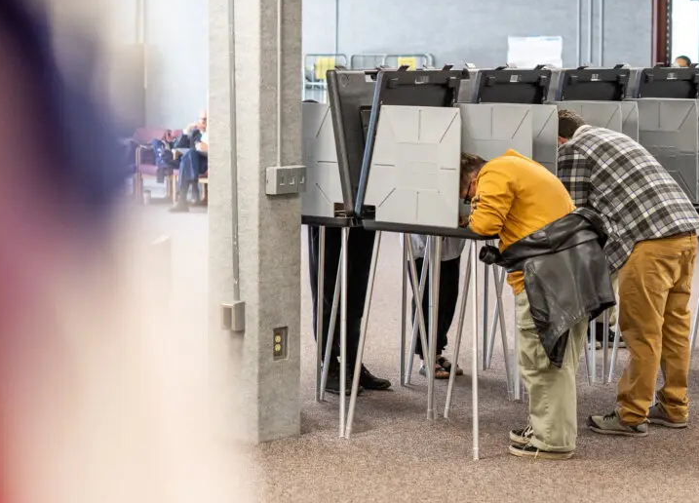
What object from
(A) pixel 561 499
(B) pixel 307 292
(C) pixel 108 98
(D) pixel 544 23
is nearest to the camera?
(C) pixel 108 98

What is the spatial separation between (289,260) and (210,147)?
55 centimetres

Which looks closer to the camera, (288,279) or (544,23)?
(288,279)

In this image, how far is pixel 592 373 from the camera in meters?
6.86

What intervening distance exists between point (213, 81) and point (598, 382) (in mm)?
2601

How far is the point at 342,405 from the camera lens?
567cm

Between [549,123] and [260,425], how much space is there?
5.49ft

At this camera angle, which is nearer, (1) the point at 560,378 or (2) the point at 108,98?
(2) the point at 108,98

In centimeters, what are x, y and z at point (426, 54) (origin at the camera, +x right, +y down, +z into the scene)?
(80, -204, 1437)

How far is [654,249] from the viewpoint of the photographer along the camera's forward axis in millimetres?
5553

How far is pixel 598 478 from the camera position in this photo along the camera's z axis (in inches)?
203

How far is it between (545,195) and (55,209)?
4734 mm

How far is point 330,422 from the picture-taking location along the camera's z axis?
19.5 feet

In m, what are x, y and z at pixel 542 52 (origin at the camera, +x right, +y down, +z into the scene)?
(1.90, -1.96, 13.67)

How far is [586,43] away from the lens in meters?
13.4

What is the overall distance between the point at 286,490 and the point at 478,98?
219 centimetres

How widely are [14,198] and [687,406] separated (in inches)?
227

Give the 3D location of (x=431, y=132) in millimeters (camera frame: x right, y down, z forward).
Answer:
(324, -473, 5511)

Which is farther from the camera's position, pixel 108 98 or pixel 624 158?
pixel 624 158

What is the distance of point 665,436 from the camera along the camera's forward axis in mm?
5772

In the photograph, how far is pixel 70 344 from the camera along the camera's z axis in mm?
558

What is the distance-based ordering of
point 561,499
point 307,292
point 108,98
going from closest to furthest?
point 108,98 < point 561,499 < point 307,292

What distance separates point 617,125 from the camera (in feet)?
21.2
